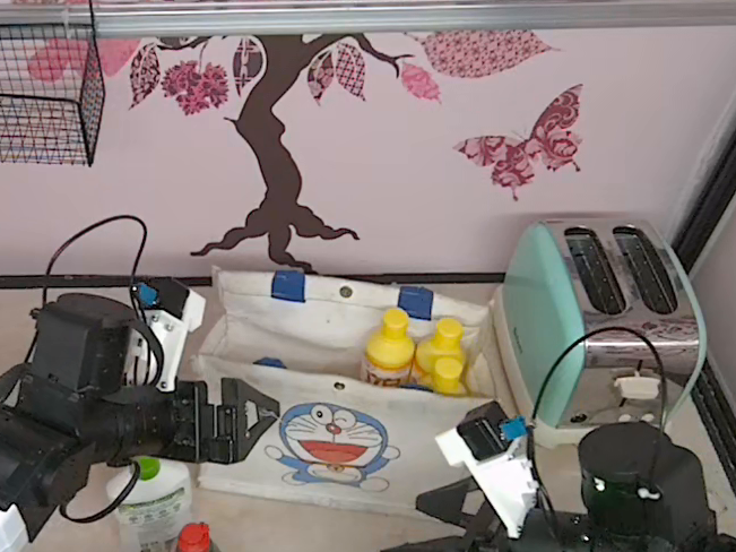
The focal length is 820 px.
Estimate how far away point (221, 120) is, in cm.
108.6
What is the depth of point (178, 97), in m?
1.06
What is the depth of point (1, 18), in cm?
92.9
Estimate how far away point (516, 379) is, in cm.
108.9
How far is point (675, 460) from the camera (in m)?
0.51
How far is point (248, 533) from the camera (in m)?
0.98
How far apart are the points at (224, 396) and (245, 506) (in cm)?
37.4
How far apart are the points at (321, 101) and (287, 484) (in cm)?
49.7
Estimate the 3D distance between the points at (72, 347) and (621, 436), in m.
0.37
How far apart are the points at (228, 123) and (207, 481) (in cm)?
47.2
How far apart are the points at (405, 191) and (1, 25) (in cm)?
58.5
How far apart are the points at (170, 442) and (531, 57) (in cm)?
71.5
